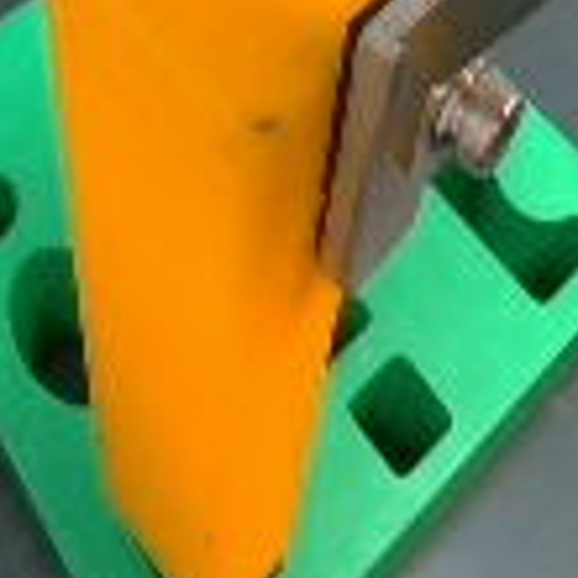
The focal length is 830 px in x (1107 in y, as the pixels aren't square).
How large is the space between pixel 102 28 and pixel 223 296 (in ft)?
0.120

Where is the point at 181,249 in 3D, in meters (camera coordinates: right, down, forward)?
(-0.018, -0.005, 0.135)

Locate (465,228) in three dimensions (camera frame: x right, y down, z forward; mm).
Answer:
(66, -17, 321)

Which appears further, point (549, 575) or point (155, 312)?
point (549, 575)

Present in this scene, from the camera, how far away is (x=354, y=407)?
0.968 ft

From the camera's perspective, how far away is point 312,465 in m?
0.275

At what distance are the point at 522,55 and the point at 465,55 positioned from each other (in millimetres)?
347

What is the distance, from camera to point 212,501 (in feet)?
0.580

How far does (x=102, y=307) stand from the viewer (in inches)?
6.67

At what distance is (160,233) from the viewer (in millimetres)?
137

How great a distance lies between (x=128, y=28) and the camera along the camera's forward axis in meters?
0.117

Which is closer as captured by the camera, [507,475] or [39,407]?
[39,407]

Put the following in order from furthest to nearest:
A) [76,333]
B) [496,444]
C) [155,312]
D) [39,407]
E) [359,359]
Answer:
[76,333] → [496,444] → [359,359] → [39,407] → [155,312]

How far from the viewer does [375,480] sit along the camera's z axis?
27.5 cm

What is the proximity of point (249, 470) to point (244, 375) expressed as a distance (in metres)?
0.033

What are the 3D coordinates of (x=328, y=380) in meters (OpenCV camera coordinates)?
(0.013, 0.024, 0.287)

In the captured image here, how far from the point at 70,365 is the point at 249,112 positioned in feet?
0.802

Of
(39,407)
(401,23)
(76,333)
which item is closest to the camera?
(401,23)

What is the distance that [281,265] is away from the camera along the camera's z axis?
13.4 cm

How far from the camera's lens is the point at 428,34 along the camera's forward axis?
10.7 centimetres

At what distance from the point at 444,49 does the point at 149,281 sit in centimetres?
6.5

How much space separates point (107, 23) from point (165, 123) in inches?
0.55

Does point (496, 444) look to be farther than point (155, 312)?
Yes
